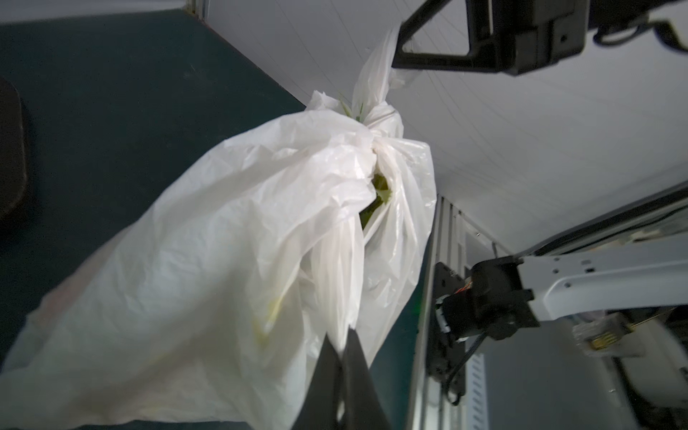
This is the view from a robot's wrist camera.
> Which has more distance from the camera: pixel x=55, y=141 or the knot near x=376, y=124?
Pixel x=55, y=141
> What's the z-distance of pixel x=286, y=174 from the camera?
3.4 inches
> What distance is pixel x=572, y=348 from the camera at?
21.6 inches
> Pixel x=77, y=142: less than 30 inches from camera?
Yep
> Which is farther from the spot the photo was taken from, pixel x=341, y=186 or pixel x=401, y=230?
Pixel x=401, y=230
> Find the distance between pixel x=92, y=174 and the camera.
10.9 inches
